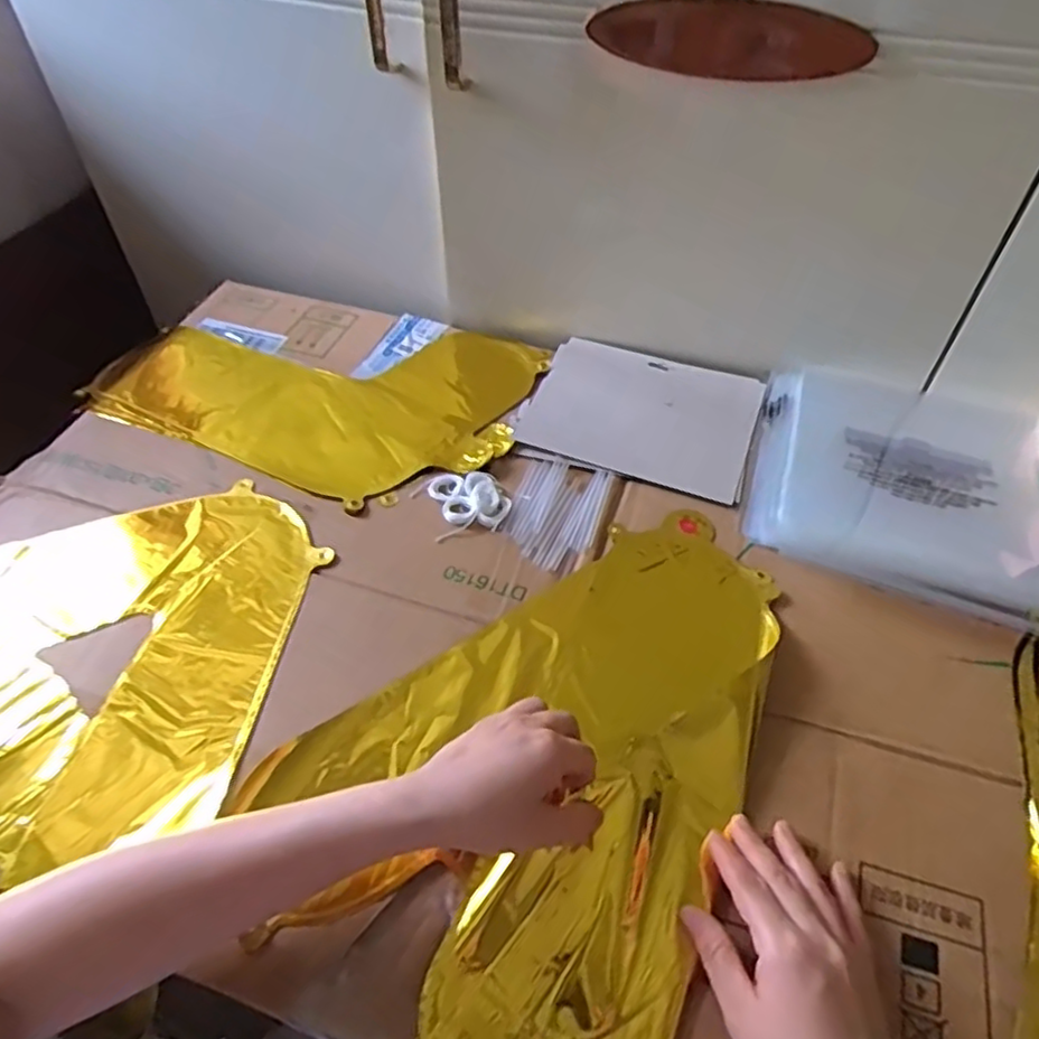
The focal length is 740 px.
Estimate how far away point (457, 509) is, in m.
0.579
